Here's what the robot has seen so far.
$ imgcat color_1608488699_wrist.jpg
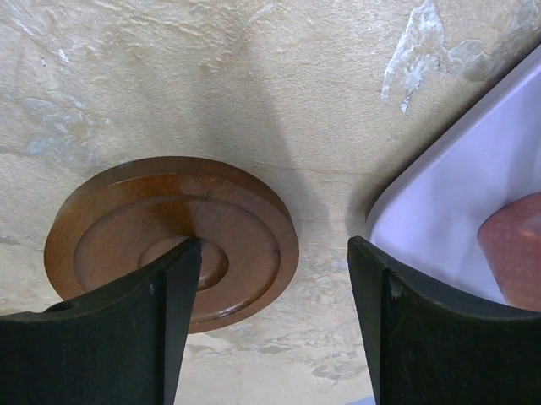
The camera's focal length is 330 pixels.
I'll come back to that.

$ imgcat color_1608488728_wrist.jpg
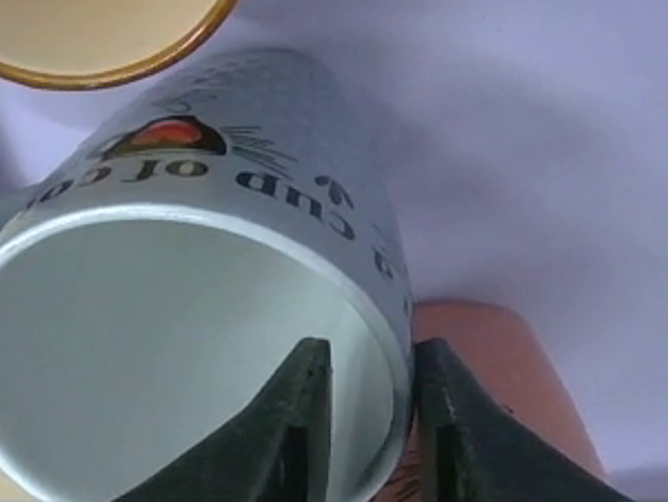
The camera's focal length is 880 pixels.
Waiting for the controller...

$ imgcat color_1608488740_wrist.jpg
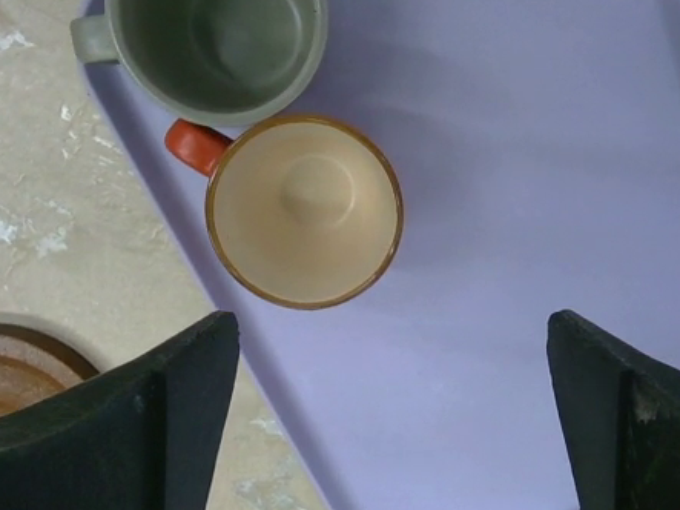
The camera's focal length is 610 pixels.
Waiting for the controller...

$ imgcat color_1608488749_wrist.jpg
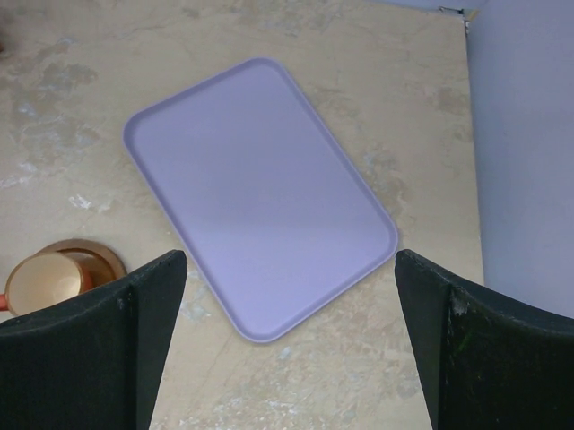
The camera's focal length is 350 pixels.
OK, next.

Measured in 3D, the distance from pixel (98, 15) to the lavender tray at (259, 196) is 31.8 cm.
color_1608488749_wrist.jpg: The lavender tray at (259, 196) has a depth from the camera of 42.1 cm.
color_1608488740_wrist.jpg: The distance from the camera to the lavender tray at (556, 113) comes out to 23.9 cm.
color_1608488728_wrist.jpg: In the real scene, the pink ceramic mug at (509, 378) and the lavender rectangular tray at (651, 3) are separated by 8.7 cm, point to point.
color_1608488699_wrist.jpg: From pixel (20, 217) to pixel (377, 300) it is 13.7 cm.
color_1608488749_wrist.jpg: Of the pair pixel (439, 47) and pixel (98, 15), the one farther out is pixel (439, 47).
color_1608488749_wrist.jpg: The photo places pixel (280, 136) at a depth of 44.3 cm.
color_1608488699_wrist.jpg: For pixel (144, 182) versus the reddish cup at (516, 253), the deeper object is the reddish cup at (516, 253).
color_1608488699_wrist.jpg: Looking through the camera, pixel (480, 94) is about 13.2 cm away.
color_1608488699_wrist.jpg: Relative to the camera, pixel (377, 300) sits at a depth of 10.6 cm.
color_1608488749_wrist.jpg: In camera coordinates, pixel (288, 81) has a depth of 45.7 cm.
